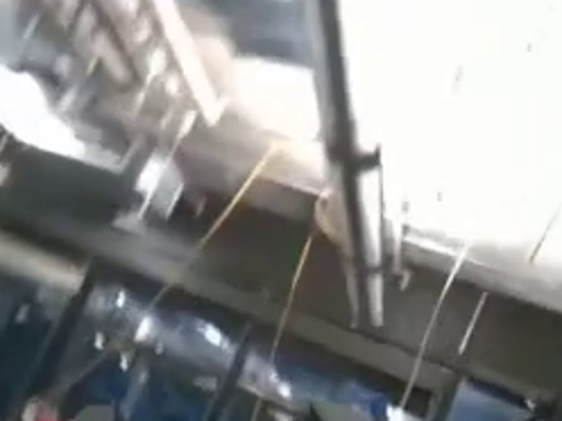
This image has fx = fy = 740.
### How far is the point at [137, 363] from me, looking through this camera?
Roughly 4.64 meters.

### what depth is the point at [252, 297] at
Somewhere near 4.80 meters.

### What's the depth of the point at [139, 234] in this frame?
The camera is 4.90 meters from the point at [139, 234].

